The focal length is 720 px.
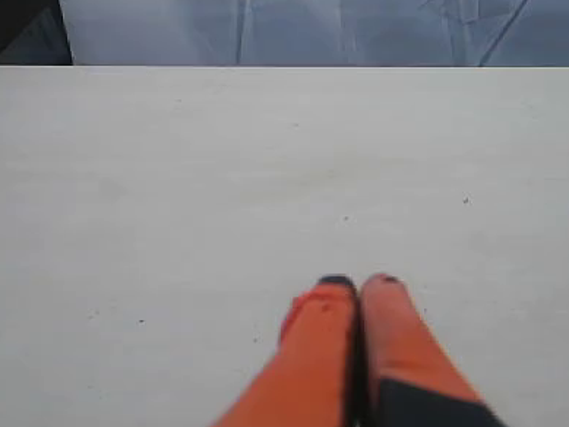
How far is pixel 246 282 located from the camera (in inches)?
16.71

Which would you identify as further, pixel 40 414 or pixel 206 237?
pixel 206 237

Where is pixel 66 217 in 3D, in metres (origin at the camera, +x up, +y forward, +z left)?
(-0.001, 0.492, 0.141)

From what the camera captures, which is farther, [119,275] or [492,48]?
[492,48]

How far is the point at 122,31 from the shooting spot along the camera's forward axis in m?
0.808

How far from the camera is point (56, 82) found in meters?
0.675

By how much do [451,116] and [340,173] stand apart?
5.01 inches

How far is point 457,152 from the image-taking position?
0.531 metres

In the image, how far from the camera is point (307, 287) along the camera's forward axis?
16.43 inches

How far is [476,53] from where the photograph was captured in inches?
30.26

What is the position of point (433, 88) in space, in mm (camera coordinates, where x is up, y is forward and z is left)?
(111, 628, -133)

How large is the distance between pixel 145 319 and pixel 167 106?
264 millimetres

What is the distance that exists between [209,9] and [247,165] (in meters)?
0.314

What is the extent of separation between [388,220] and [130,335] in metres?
0.172

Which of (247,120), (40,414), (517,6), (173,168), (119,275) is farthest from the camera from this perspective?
(517,6)

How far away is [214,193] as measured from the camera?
0.505 metres

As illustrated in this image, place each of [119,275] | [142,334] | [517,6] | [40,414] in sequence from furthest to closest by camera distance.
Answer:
1. [517,6]
2. [119,275]
3. [142,334]
4. [40,414]

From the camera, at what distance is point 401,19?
757 mm

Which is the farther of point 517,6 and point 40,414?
point 517,6

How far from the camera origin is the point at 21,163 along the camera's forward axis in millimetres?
554

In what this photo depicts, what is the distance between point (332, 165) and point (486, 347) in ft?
0.649

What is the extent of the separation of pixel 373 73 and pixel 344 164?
169 mm

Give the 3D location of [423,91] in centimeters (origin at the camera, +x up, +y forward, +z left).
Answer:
(10.8, 62.3, -12.3)
